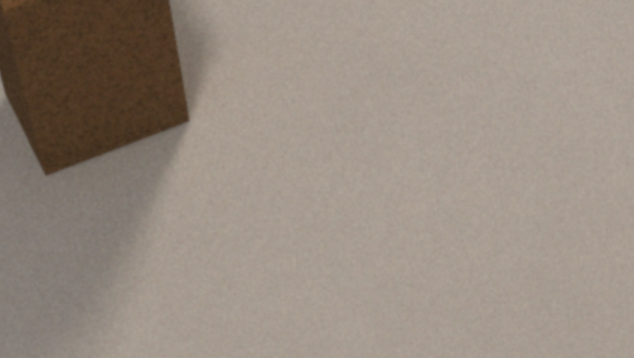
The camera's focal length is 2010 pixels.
1. Checking: how far is the surface at column 239, row 181 from my camera right now (cm)? Digits only.
76.4
2. For this image, determine the depth of the box located at column 79, row 24. Use cm. Digits only.
72.4
3. Checking: how far is the surface at column 192, row 41 from my camera right now (cm)? Digits only.
81.5
4. Where along the depth axis is the surface at column 404, row 137, counting from the camera (cm)? Digits only.
77.3
5. Work out how far the surface at column 316, row 286 is from the camera's viewpoint. Use cm. Digits only.
72.9
6. Let me check the distance from the box located at column 79, row 24 to the surface at column 239, row 181. Use cm. Digits only.
9.0
7. the depth at the surface at column 114, row 15 (cm)? Digits only.
72.8
8. please estimate depth for the surface at column 135, row 36
Use cm. Digits only.
74.0
